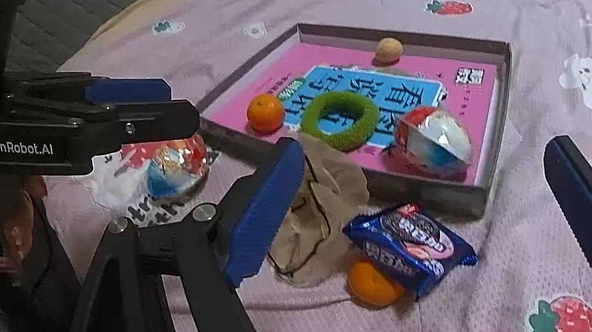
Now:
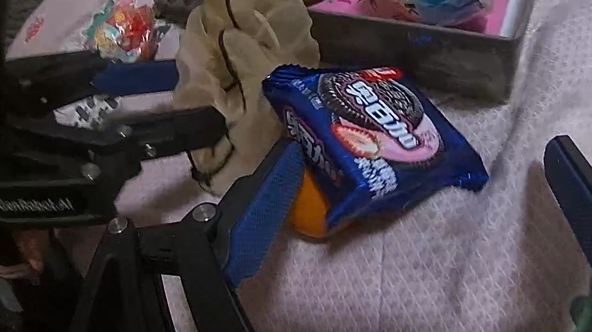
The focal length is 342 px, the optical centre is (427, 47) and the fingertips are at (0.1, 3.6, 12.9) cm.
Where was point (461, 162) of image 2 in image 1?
[463, 252]
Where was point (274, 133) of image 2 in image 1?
[347, 244]
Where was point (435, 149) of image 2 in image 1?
[452, 249]
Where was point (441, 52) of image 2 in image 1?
[441, 192]
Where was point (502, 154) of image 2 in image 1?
[483, 247]
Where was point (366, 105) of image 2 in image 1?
[411, 232]
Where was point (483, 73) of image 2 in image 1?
[468, 204]
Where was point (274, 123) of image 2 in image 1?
[347, 238]
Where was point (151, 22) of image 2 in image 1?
[204, 150]
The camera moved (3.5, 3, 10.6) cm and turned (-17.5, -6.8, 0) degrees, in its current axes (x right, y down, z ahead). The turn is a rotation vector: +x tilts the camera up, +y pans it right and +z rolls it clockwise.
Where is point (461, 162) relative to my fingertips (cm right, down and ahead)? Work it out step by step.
In image 1: (463, 252)
Lens distortion: too large to triangulate
Depth by eye ≈ 11.9 cm
Right of the camera ≈ 1.2 cm
Down from the camera ≈ 4.2 cm
Offset = (right, down, depth) - fingertips = (1.2, 4.2, 11.9) - (0.1, 3.6, 12.9) = (1.1, 0.6, -1.0) cm
Would closing now pinch that exact spot? yes
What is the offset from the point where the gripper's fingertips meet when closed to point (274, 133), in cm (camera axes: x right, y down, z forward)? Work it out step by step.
In image 1: (347, 244)
Lens distortion: significant, but it mostly cancels in the depth
Corrected for the turn = (347, 244) rotated by (17.5, 6.8, 0) degrees = (396, 120)
Disparity in x = 396 - 274 = 122 px
Pixels from centre = 396 - 427 = -31 px
Depth = (focal length × move right - pixels from centre × move ahead) / disparity = (342 × 3.5 - (-31) × 10.6) / 122 = (1197 - (-328.6)) / 122 = 1525.6 / 122 = 12.5 cm
Right of the camera ≈ -6.1 cm
Down from the camera ≈ 3.5 cm
Offset = (right, down, depth) - fingertips = (-6.1, 3.5, 12.5) - (0.1, 3.6, 12.9) = (-6.2, -0.1, -0.4) cm
Would closing now pinch that exact spot? no
